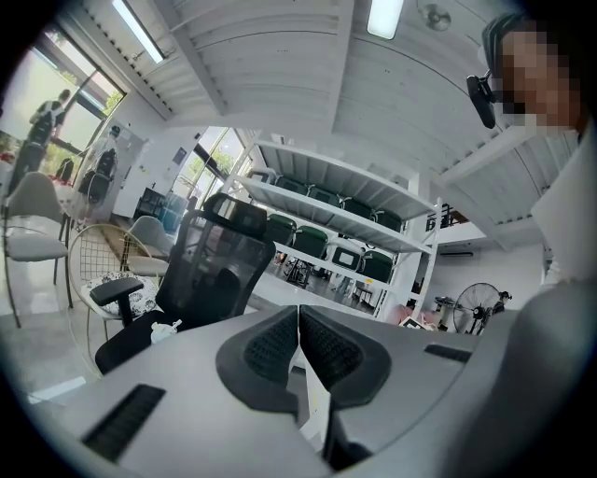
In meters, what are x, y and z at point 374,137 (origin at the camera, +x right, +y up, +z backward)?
(1.169, 1.535, -1.776)

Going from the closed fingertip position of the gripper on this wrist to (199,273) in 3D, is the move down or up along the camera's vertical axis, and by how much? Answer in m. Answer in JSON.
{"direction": "down", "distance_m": 0.137}

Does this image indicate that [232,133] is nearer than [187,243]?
No

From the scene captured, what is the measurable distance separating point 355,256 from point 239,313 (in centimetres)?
102.7

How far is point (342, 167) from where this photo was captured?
3.946 ft

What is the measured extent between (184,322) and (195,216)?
58.6 centimetres

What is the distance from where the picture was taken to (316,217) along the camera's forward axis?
161.2cm

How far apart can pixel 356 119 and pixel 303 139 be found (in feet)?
2.875

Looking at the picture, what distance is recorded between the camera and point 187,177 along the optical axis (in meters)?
3.954

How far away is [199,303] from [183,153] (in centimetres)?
513.3

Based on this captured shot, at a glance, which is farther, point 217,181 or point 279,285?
point 217,181

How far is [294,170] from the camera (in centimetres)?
162.6

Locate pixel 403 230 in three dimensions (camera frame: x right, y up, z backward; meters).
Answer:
(1.455, 0.093, -1.713)

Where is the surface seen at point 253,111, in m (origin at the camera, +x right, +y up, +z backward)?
(-0.793, 2.182, -1.925)

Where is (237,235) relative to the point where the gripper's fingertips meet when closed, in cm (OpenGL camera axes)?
(-35.3, 6.0, -64.7)

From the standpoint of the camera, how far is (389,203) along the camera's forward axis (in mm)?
1491

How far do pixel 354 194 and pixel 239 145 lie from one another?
6.669 m

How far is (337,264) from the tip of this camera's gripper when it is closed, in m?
1.163

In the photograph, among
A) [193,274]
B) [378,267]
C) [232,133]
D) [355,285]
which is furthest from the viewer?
[232,133]

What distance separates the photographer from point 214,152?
4629mm

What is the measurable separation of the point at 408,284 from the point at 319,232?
1.369 m

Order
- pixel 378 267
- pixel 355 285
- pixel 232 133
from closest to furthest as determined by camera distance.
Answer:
pixel 378 267 → pixel 355 285 → pixel 232 133

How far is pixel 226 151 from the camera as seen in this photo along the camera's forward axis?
521.4 centimetres

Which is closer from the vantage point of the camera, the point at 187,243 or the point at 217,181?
the point at 187,243

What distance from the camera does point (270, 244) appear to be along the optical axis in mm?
799

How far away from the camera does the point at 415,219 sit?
63.01 inches

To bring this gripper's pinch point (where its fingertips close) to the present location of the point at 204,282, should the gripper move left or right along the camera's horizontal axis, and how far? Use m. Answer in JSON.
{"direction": "left", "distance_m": 0.498}
